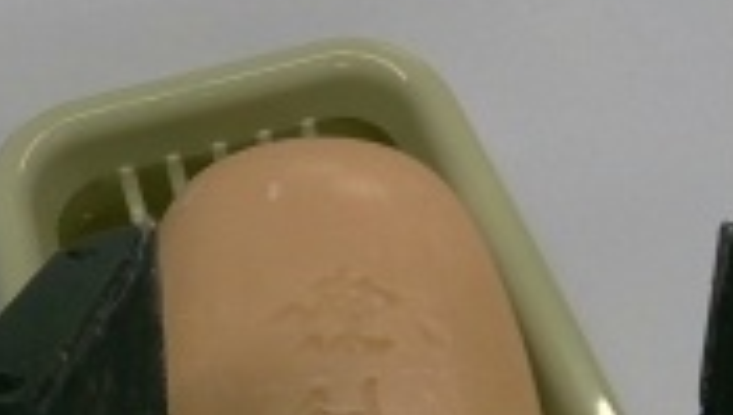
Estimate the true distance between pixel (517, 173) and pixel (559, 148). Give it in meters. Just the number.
0.012
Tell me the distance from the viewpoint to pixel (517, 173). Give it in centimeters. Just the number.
19.5
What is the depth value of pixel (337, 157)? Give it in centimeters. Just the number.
14.4
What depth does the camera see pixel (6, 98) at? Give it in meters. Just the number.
0.194
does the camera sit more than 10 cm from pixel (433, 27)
Yes.
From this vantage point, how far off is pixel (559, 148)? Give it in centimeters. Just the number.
20.0
